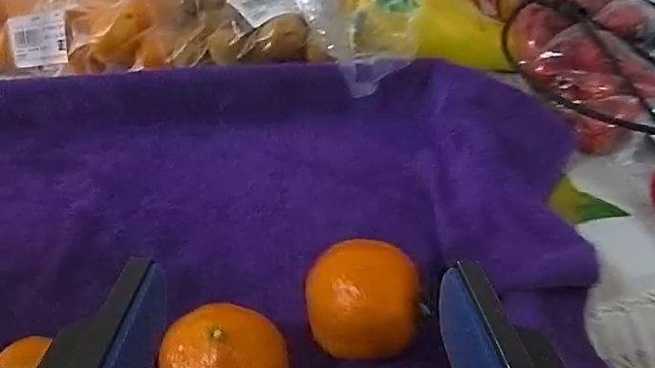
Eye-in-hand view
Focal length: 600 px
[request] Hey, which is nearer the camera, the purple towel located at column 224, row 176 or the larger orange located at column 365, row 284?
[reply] The larger orange.
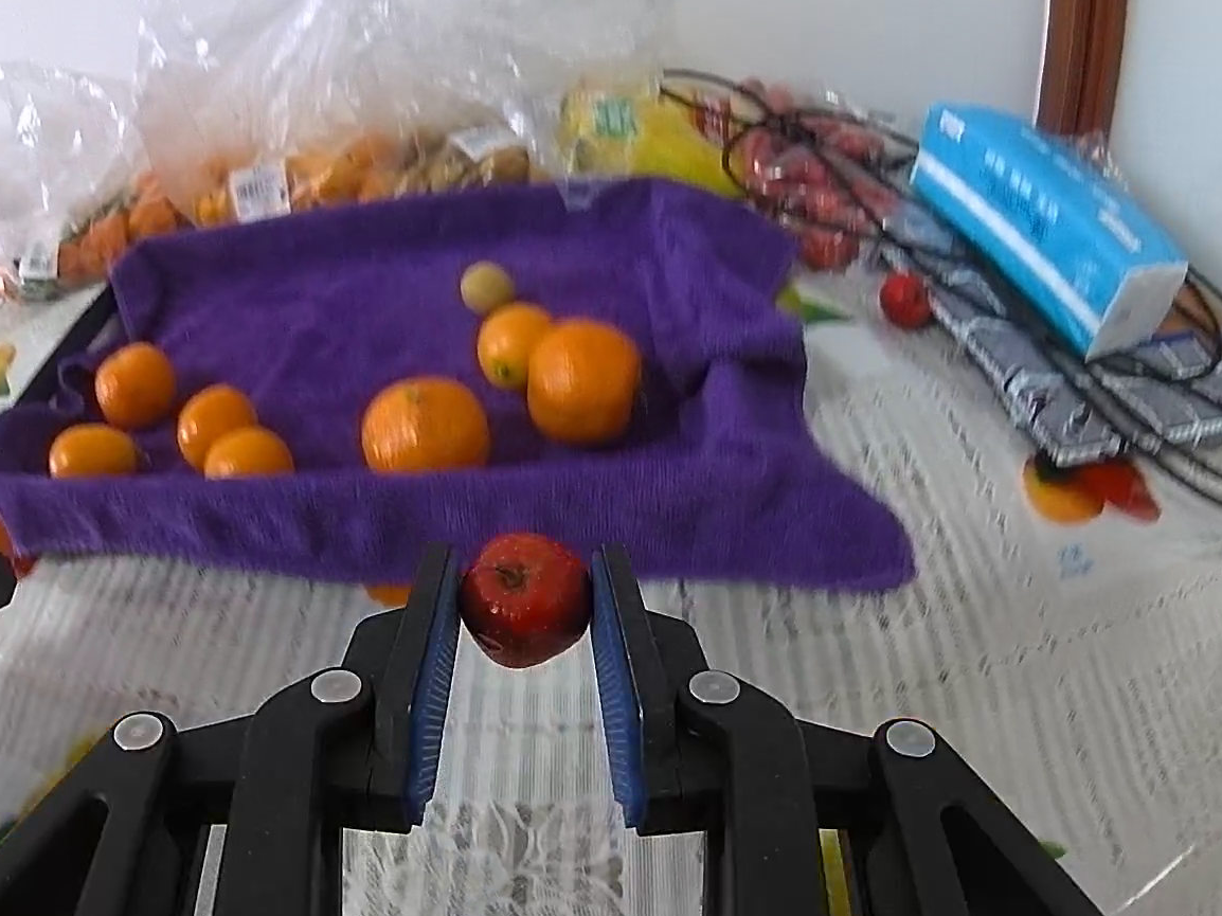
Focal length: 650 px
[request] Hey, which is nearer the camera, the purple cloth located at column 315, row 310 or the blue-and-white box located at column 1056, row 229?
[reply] The blue-and-white box.
